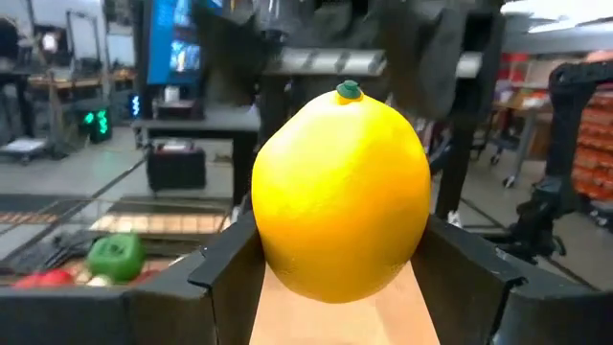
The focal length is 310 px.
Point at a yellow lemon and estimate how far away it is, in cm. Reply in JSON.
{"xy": [341, 180], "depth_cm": 7.4}
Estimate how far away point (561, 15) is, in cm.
401.6
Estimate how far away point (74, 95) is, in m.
4.35
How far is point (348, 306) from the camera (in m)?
0.51
